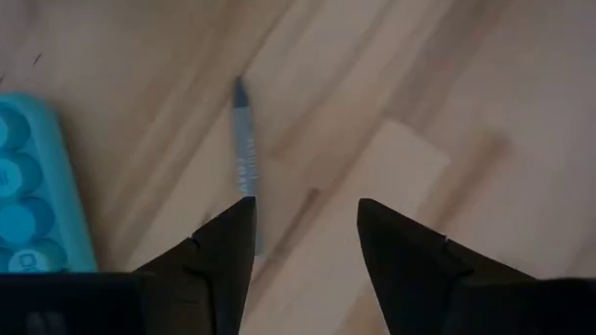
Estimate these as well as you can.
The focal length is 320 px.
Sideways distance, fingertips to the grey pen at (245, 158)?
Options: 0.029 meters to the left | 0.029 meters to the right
0.029 meters to the left
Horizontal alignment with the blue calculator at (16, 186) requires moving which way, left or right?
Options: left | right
left
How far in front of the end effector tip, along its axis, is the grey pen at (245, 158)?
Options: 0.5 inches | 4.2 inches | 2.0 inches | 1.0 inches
2.0 inches
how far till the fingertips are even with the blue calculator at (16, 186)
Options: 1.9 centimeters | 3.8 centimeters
1.9 centimeters
